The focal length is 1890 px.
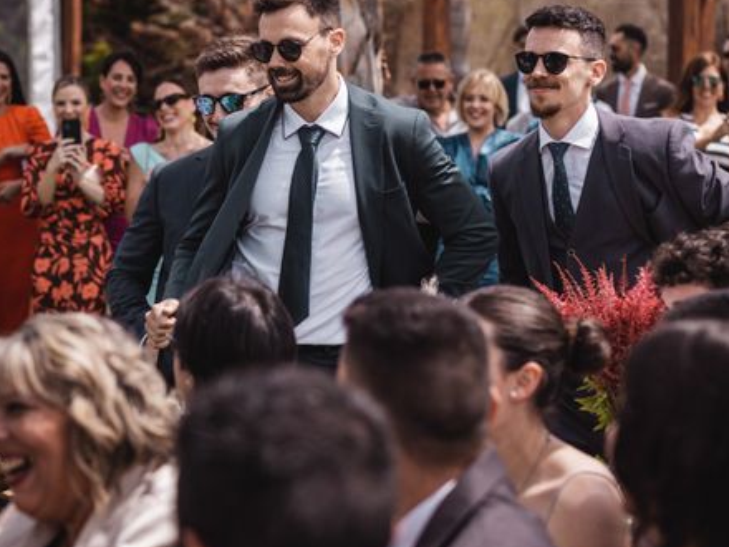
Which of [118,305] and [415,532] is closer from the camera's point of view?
[415,532]

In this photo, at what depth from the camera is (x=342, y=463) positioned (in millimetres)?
2290

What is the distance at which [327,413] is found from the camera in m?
2.33

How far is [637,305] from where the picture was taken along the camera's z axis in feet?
16.0

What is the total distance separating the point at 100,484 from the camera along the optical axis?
3311mm

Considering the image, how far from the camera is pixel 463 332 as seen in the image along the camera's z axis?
307cm

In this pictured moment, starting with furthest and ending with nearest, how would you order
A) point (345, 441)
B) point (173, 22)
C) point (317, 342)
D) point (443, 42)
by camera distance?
point (173, 22) → point (443, 42) → point (317, 342) → point (345, 441)

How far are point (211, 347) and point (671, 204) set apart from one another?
7.23ft

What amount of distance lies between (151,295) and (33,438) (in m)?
3.35

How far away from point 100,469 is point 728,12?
23929mm

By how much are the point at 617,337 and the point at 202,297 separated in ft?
4.22

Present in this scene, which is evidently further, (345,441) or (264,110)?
(264,110)

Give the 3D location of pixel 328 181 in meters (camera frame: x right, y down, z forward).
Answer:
(-0.11, -0.27, 5.57)

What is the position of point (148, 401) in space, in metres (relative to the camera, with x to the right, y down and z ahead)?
(-0.39, 0.23, 3.39)

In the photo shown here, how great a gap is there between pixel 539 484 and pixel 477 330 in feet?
2.60

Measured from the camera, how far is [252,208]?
5636 millimetres

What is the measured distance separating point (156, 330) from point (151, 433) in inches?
75.2

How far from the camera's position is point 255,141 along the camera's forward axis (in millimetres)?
5677

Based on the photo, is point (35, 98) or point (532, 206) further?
point (35, 98)

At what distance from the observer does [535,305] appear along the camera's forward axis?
3870 millimetres

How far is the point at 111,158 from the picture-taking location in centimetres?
945

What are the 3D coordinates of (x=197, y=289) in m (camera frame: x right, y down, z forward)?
(-0.37, 0.03, 4.14)

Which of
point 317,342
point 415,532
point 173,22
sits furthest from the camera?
point 173,22
